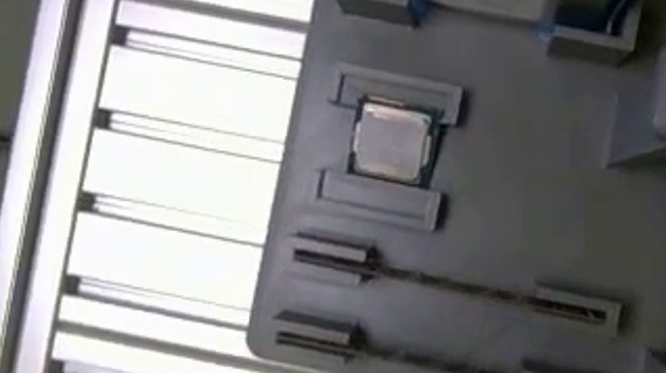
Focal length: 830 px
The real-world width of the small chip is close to 34mm.
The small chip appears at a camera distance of 362mm.
